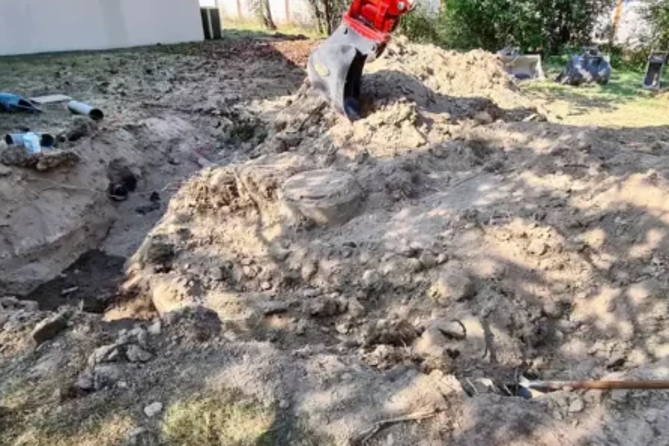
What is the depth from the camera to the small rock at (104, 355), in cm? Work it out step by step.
Edges: (87, 359), (119, 348)
Actual size across the view: about 17.0 cm
Apparent size = sqrt((119 - 87)^2 + (359 - 348)^2) = 34 px
Focal length: about 510 px
Depth = focal length * actual size / apparent size = 510 * 17.0 / 34 = 255.0 cm
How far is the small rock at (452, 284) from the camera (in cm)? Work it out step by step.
Edges: (427, 290), (476, 290)
Actual size across the view: about 31.1 cm
Apparent size = 476 - 427 = 49 px
Depth = focal length * actual size / apparent size = 510 * 31.1 / 49 = 323.7 cm
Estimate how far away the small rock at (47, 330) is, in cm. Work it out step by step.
Edges: (30, 338), (68, 317)
Actual size across the view: about 23.4 cm
Apparent size = sqrt((68 - 30)^2 + (338 - 317)^2) = 43 px
Depth = focal length * actual size / apparent size = 510 * 23.4 / 43 = 277.5 cm
